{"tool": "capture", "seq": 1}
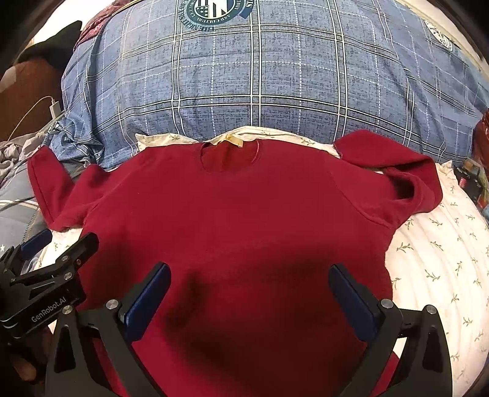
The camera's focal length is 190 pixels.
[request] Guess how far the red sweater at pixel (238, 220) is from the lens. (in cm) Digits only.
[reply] 18.1
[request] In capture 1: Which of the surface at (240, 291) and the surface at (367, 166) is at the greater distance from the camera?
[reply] surface at (367, 166)
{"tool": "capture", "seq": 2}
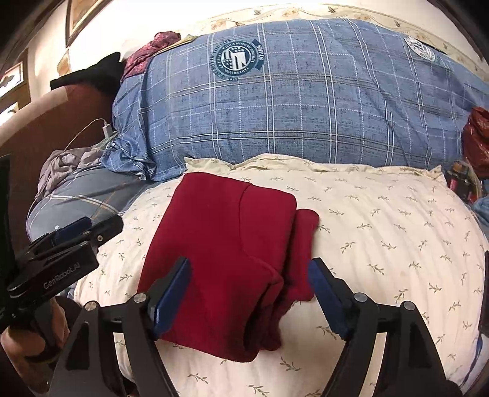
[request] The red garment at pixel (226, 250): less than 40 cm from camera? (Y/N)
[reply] Y
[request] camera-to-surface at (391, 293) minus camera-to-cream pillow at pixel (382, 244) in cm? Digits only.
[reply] -5.3
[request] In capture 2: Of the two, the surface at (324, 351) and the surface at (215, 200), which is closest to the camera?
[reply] surface at (324, 351)
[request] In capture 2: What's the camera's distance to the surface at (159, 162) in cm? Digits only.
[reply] 56.0
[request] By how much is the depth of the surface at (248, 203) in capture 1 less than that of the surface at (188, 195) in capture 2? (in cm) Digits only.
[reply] 6.2
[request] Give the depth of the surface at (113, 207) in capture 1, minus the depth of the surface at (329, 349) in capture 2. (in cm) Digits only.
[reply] 6.8
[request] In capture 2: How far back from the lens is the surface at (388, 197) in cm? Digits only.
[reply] 27.9
